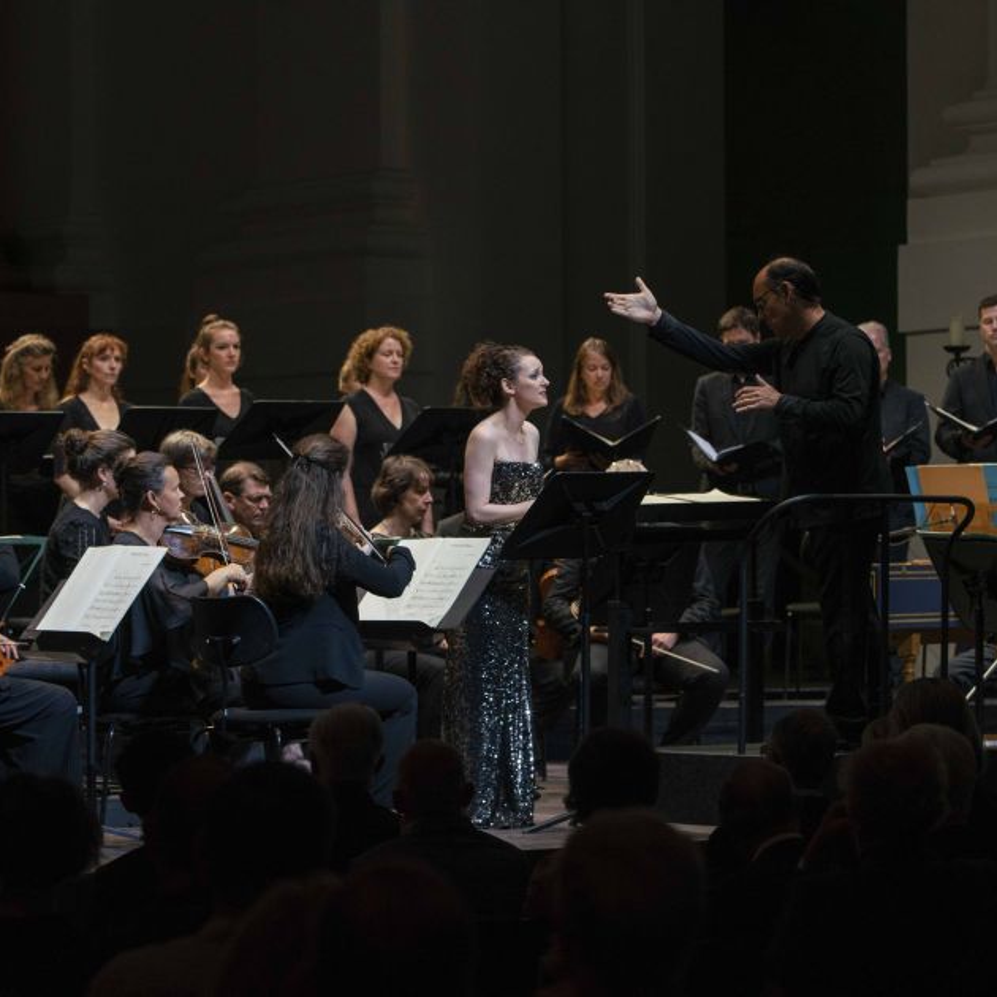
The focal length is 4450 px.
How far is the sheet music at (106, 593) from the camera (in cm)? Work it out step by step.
Edge pixels: (32, 636), (165, 549)
Physical size ≈ 48.8 cm
Apparent size = √((165 - 32)² + (636 - 549)²) = 159 px
Depth = focal length · physical size / apparent size = 4450 · 48.8 / 159 = 1365.8 cm
